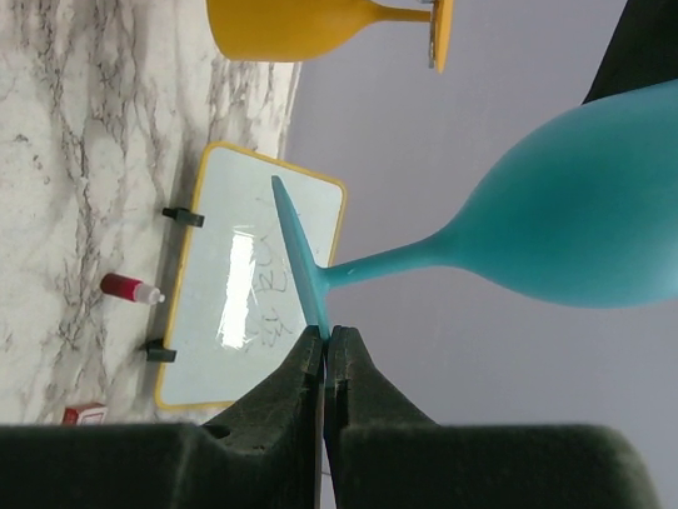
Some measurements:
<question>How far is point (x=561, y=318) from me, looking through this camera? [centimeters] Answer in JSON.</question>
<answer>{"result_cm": 72.3}</answer>
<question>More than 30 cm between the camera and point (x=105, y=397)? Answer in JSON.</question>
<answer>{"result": true}</answer>
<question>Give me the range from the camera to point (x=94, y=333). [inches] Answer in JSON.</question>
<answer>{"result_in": 17.8}</answer>
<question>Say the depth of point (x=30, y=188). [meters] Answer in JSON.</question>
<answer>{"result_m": 0.361}</answer>
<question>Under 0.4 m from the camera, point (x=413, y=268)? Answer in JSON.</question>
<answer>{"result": true}</answer>
